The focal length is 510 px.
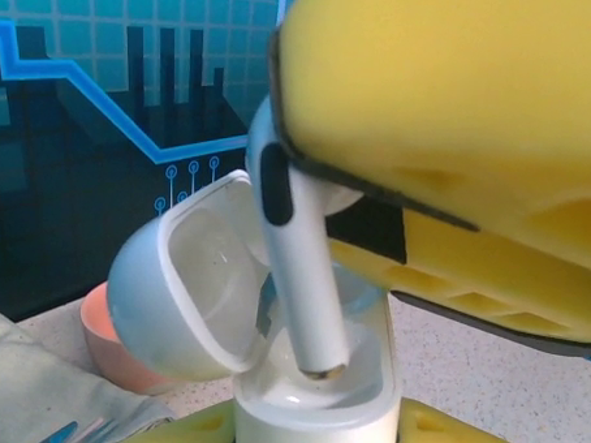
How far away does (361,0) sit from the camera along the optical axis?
0.043 metres

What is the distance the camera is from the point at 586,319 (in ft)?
0.237

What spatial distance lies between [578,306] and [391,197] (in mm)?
44

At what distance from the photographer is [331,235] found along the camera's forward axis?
6.6 cm

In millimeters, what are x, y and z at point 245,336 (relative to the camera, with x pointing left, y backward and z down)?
(6, -63, 14)

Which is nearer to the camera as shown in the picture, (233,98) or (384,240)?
(384,240)

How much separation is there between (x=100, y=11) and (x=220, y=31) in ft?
0.540

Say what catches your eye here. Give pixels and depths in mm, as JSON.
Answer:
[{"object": "white earbud", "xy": [301, 258], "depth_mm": 50}, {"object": "white charging case", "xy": [318, 441], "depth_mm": 53}]

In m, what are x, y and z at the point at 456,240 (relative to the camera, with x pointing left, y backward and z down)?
(-0.022, -0.070, 0.003)

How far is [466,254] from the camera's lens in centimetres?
7.0

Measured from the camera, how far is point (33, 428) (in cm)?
39.0

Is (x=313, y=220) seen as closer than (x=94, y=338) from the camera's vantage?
Yes

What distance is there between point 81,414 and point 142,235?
41.2 cm

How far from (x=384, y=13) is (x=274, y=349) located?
0.133 feet

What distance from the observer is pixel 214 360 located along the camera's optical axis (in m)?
0.054

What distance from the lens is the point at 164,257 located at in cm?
5.3

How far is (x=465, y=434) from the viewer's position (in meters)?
0.070

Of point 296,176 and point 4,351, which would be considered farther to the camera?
point 4,351
